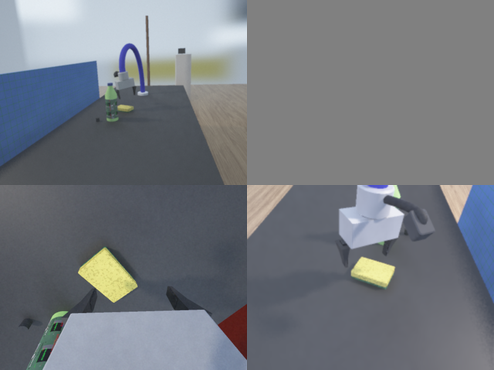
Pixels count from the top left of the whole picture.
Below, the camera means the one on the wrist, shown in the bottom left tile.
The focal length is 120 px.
Is the cap @ <25, 324> farther from the camera than pixel <40, 276>? Return a boolean. Answer: true
depth from camera for the sponge @ <108, 275> Answer: The depth is 0.208 m.
What is the depth value of the bottle @ <47, 342>? Answer: Roughly 0.207 m from the viewpoint.
So which is further, pixel <194, 226> or pixel <193, 269>? Answer: Pixel <193, 269>, it's more distant.
Find the depth of pixel <75, 198>. Answer: The camera is 0.165 m from pixel <75, 198>.
How much extra depth does pixel <28, 345> have over pixel <109, 242>? Answer: Looks like 0.111 m.
